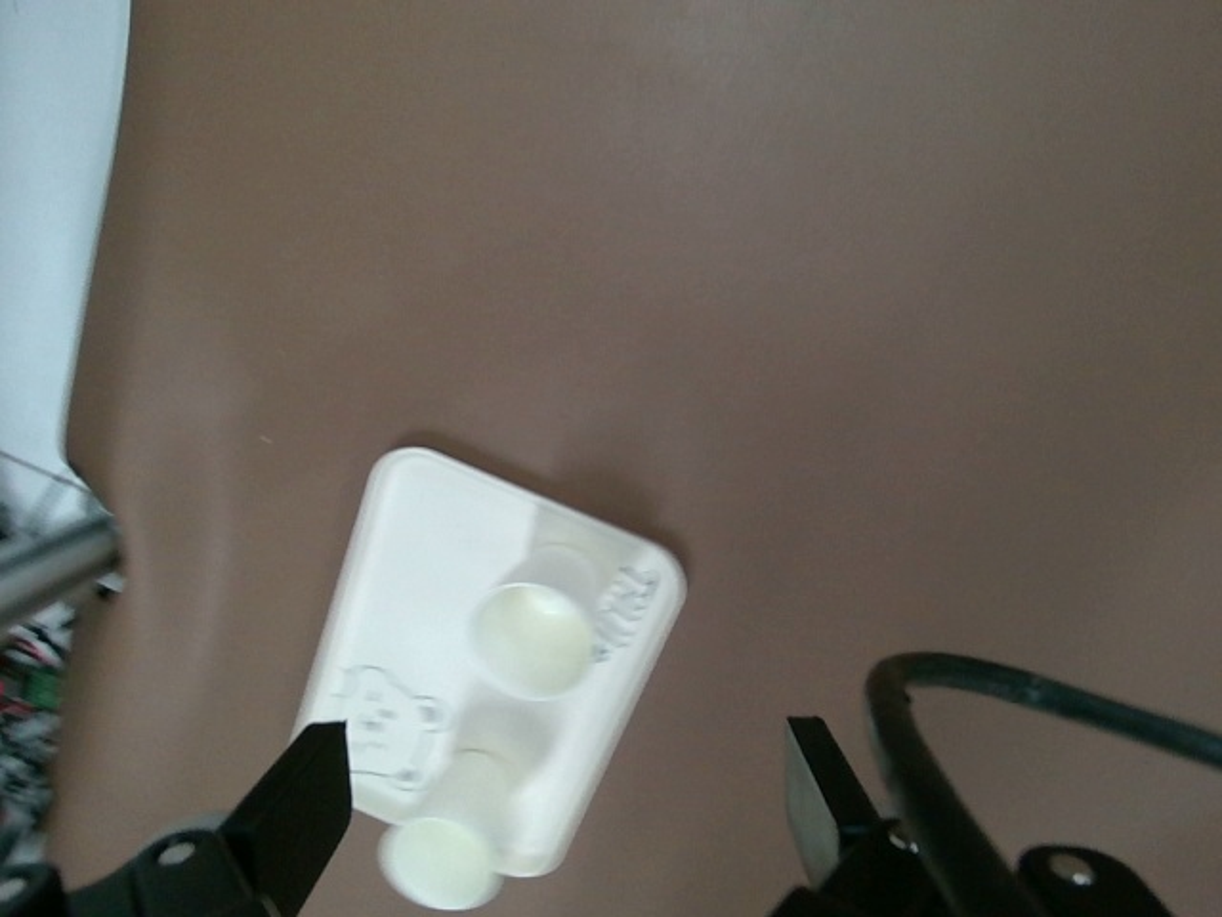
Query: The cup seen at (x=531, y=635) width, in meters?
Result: I'd say 0.071 meters.
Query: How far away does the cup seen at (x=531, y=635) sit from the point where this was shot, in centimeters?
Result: Around 46.8 centimeters.
